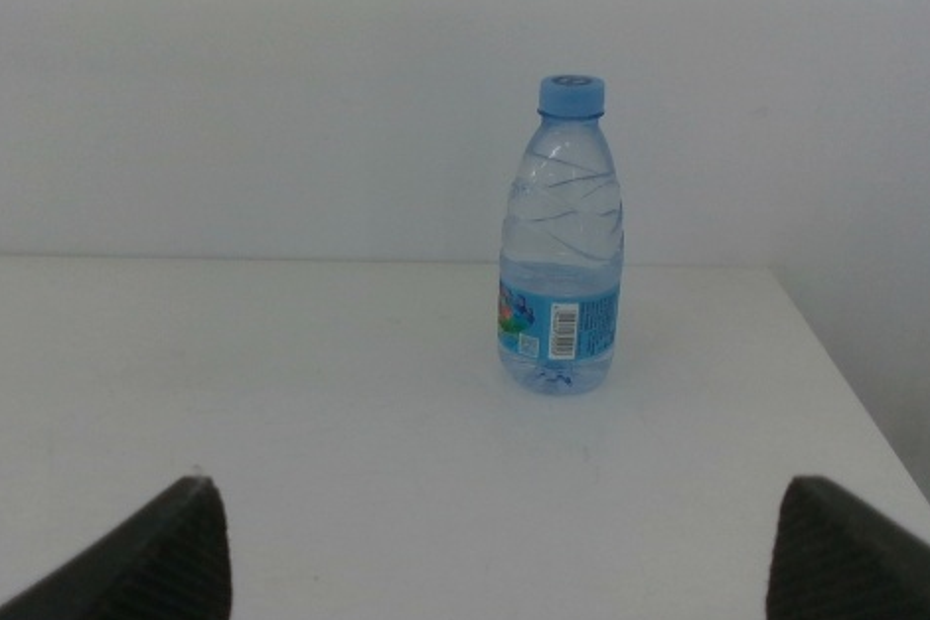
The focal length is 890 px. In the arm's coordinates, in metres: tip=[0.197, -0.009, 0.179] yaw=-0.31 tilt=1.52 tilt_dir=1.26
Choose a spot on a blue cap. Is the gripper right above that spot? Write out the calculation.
Blue cap: at (569, 97)
Going straight down, the gripper lands: below the image
Error right in the image ≈ 0.049 m
Error up in the image ≈ 0.334 m
Image right, in the arm's axes = (cos(yaw), sin(yaw)) = (cos(-0.31), sin(-0.31)) = (0.952, -0.305)
Image up, in the arm's axes = (-sin(yaw), cos(yaw)) = (0.305, 0.952)
Move = error right * image right + error up * image up = 0.049 * (0.952, -0.305) + 0.334 * (0.305, 0.952) = (0.149, 0.303) m
Target = tip + move = (0.197, -0.009) + (0.149, 0.303) = (0.346, 0.294) m
Distance to move = sqrt(0.149^2 + 0.303^2) = 0.338 m
Lined up (within 0.02 m)? 0.338 >= 0.02, so no
